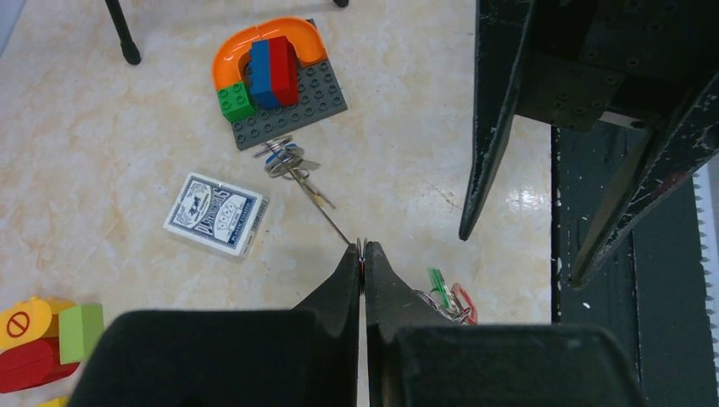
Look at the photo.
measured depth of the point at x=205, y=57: 44.6 centimeters.
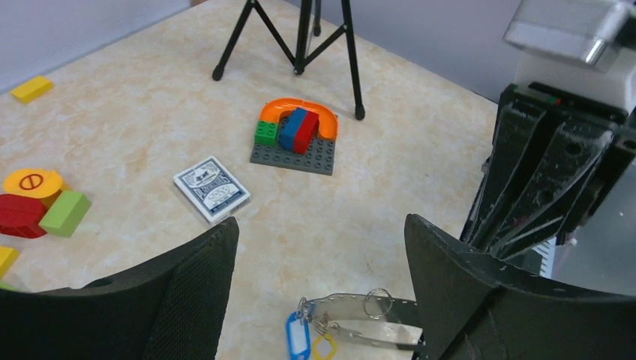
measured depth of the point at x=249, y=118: 54.8 centimeters.
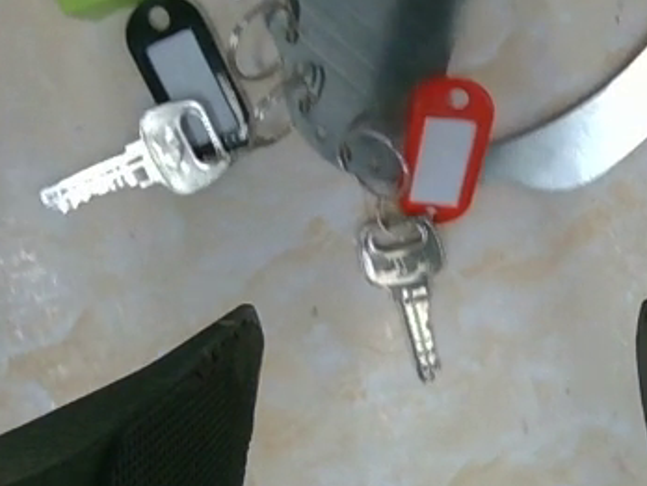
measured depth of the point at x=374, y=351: 24.8 centimeters.
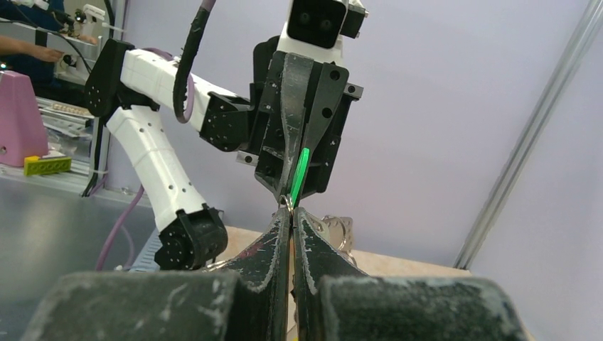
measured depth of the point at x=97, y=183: 69.4 centimeters.
